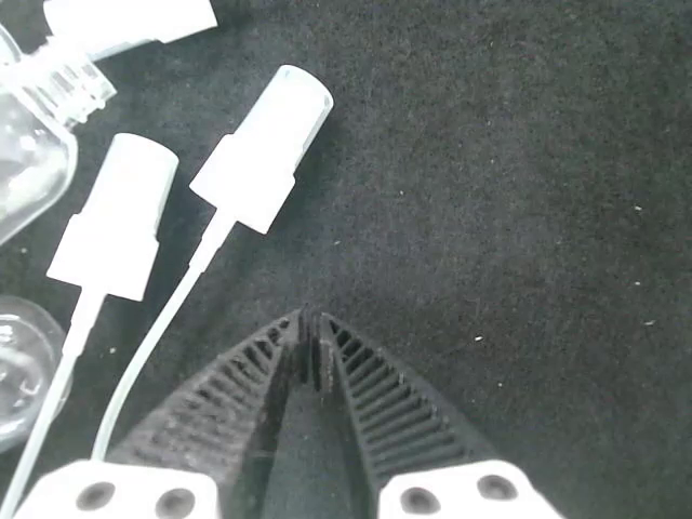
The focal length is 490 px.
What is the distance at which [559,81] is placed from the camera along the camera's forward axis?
145mm

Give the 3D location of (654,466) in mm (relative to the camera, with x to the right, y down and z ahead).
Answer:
(89, 60, 138)

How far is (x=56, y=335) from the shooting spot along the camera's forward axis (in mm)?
136

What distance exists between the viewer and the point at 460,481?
0.075 m

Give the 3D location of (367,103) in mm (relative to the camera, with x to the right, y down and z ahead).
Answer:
(8, -44, 144)

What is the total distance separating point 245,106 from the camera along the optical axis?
144mm

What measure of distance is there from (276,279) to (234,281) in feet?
0.039

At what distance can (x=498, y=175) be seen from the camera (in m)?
0.142

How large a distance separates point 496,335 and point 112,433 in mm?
111

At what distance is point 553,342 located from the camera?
13.8cm

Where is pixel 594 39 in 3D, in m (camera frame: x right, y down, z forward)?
(0.076, -0.064, 0.147)

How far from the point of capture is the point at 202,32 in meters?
0.146

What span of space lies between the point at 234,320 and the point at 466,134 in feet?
0.282

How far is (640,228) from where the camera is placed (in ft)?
0.463

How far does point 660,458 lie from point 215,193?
14.2 cm

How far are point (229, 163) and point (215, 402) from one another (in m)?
0.058

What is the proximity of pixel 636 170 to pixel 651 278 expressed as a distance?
0.031 metres

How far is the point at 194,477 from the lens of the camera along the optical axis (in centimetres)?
7.4
